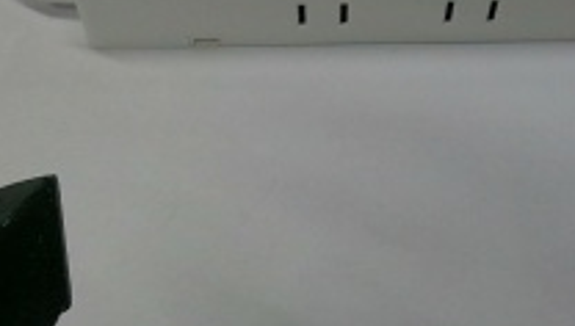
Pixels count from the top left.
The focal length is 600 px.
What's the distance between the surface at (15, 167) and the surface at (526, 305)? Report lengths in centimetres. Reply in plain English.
Somewhere around 13 centimeters.
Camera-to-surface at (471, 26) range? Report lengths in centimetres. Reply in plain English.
Somewhere near 18 centimeters.
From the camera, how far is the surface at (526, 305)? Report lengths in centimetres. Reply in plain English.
13 centimeters from the camera.
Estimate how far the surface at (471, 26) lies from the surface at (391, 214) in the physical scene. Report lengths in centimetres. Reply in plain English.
Close to 7 centimeters.
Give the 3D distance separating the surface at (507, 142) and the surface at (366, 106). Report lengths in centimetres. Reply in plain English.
Looks like 4 centimeters.
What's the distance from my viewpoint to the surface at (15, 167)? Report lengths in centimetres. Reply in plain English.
It's roughly 16 centimeters from the lens.
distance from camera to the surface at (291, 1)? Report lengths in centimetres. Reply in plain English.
It's 18 centimeters away.
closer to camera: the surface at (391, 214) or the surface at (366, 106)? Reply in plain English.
The surface at (391, 214), I think.
